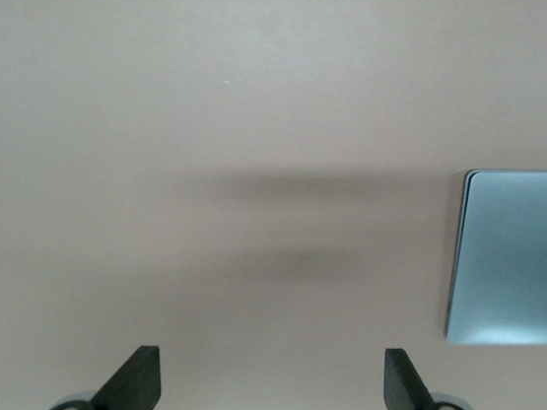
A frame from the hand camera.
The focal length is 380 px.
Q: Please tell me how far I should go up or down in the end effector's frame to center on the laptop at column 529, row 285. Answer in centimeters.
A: It's 5 centimeters down in the gripper's frame.
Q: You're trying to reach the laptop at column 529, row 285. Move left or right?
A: The laptop at column 529, row 285? right.
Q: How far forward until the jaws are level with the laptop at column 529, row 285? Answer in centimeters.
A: 27 centimeters from the fingertips.
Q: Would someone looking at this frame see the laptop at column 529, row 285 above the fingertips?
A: Yes.
